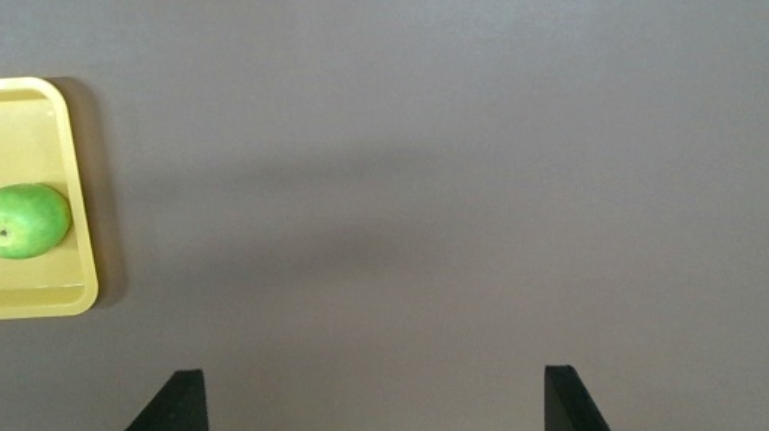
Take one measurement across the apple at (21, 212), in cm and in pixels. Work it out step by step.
Actual size: about 7.7 cm
Opposite edges: (18, 184), (27, 258)
Size in pixels = sqrt((27 - 18)^2 + (258 - 184)^2) = 75 px
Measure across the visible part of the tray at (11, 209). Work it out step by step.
Actual size: about 26.5 cm
Opposite edges: (4, 80), (18, 318)
Size in pixels = sqrt((18 - 4)^2 + (318 - 80)^2) = 238 px
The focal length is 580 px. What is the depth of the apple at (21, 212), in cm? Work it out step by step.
Distance from the camera = focal length * actual size / size in pixels = 580 * 7.7 / 75 = 59.5 cm
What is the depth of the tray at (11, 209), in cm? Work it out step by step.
Distance from the camera = focal length * actual size / size in pixels = 580 * 26.5 / 238 = 64.6 cm
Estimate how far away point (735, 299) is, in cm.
64.1
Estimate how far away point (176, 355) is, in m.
0.676
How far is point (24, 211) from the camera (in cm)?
57.5
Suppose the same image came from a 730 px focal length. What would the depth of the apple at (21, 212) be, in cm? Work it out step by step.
Distance from the camera = focal length * actual size / size in pixels = 730 * 7.7 / 75 = 74.9 cm
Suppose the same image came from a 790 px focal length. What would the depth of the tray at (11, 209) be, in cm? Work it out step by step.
Distance from the camera = focal length * actual size / size in pixels = 790 * 26.5 / 238 = 88.0 cm
